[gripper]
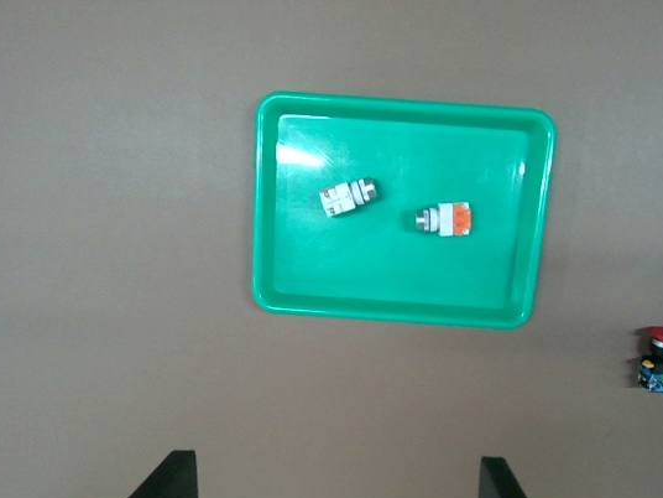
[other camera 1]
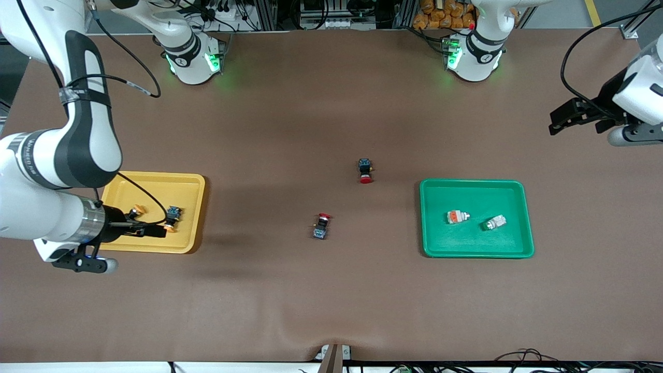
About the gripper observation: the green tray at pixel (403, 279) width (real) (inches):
13.4
